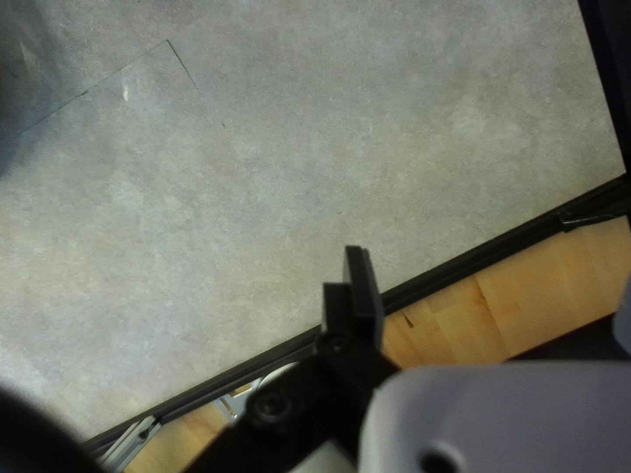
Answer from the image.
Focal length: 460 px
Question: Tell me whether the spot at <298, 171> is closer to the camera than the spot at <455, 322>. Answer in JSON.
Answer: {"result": true}

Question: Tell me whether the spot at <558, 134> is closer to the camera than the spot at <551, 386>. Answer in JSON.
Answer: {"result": false}

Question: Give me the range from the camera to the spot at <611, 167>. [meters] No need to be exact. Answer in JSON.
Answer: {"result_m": 0.44}

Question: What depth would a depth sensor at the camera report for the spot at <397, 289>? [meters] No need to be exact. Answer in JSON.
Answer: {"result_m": 0.47}

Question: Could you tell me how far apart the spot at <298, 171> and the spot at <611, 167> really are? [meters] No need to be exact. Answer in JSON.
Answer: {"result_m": 0.29}

